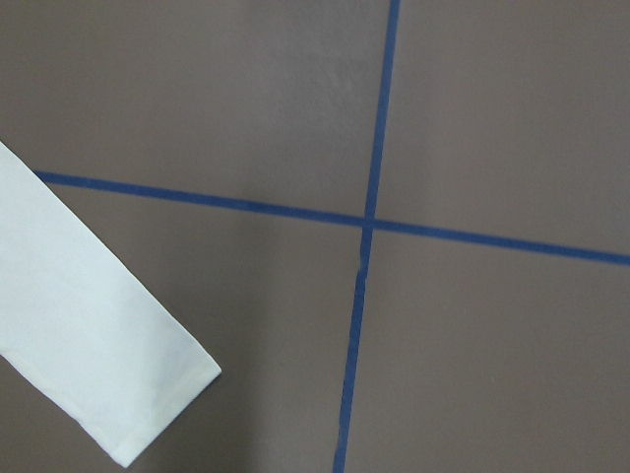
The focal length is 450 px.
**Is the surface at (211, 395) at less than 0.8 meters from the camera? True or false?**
True.

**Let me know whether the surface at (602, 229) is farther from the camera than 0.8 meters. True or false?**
False.

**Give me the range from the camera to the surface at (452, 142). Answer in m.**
The camera is 0.45 meters from the surface at (452, 142).

